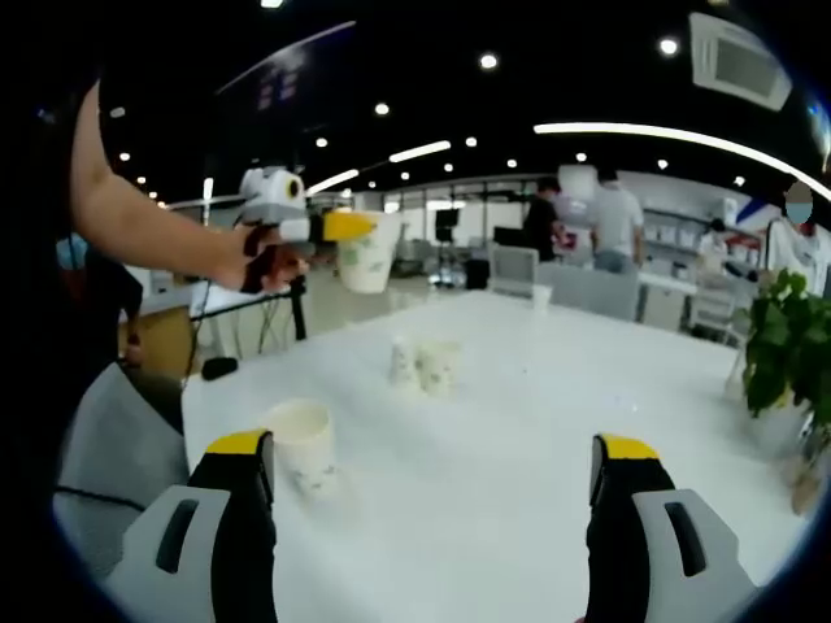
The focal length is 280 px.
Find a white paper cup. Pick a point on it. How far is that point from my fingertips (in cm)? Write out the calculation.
Where the fingertips would meet: at (451, 427), depth ≈ 12.8 cm
White paper cup: at (365, 258), depth ≈ 26.5 cm
Forward = object depth - fingertip depth = 26.5 - 12.8 = 13.7 cm
Right of the fingertips ≈ -7.4 cm
Down from the fingertips ≈ -11.2 cm
Total distance = √(forward² + right² + down²) = √(13.7² + (-7.4)² + (-11.2)²) = 19.2 cm
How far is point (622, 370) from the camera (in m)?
0.514
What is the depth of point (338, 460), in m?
0.308
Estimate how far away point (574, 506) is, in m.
0.221
